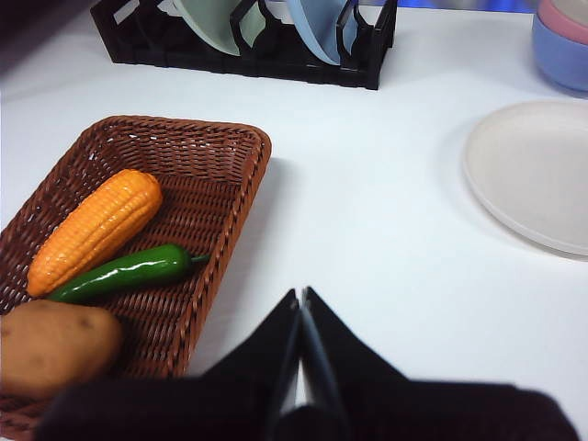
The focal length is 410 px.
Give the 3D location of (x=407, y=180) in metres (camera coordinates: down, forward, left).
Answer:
(-0.041, 0.435, -0.111)

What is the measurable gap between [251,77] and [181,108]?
0.361 feet

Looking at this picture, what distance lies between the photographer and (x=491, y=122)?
0.445 m

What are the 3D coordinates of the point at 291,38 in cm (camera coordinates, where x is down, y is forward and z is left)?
(-26.8, 61.5, 1.4)

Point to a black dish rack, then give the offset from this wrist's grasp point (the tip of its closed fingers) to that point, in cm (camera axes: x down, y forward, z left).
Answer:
(277, 54), offset (-26.4, 46.7, 3.6)

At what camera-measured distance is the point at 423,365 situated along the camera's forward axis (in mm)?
311

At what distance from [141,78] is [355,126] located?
13.00 inches

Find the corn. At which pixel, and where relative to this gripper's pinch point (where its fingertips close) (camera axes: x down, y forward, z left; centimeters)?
(96, 229), offset (-2.1, 22.3, 17.1)

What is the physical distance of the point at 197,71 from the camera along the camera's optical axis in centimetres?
60.7

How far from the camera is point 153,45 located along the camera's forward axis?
61.5cm

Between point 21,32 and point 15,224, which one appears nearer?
point 15,224

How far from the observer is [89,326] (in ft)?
0.932

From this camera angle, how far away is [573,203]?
0.391 m

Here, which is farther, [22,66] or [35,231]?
[22,66]

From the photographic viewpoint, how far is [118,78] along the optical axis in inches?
24.06

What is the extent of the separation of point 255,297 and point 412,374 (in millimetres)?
140

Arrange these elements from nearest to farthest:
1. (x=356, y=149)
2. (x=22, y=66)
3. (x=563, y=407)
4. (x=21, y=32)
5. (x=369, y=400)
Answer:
(x=369, y=400)
(x=563, y=407)
(x=356, y=149)
(x=22, y=66)
(x=21, y=32)

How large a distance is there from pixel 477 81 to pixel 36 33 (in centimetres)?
73.9

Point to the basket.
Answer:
(234, 183)

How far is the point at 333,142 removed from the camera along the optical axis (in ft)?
1.583
